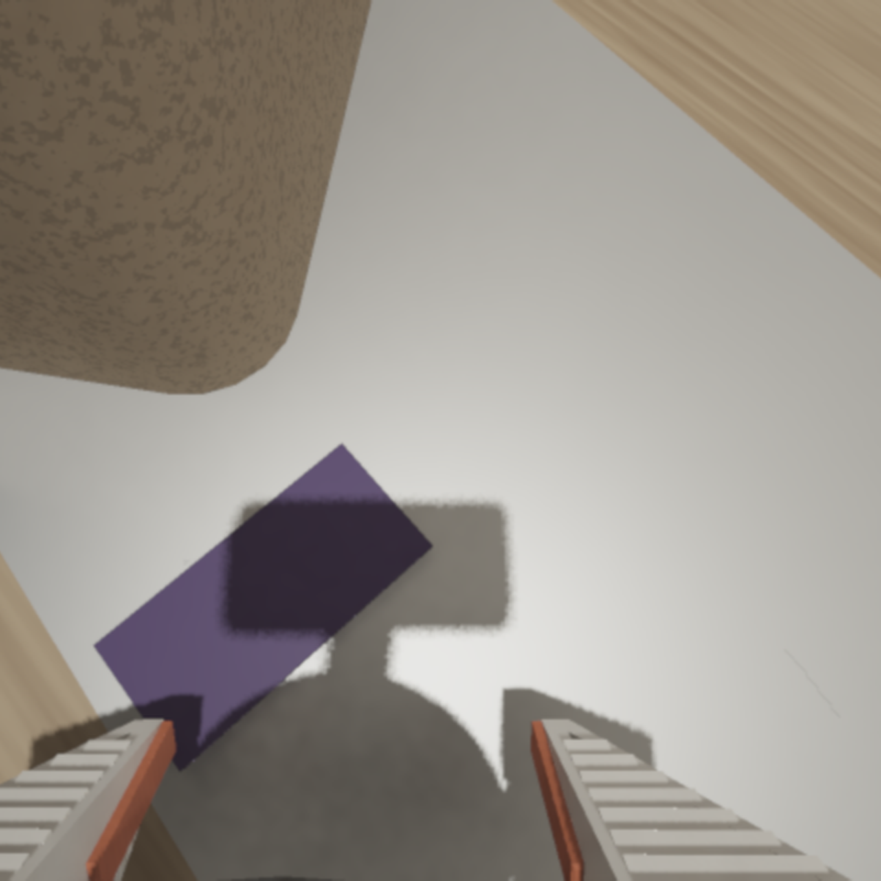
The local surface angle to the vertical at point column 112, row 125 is 0°.
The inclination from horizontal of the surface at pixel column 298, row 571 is 0°.
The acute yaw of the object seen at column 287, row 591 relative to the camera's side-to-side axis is 42°.
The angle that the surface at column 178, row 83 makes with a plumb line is 0°.
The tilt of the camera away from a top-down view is 18°.
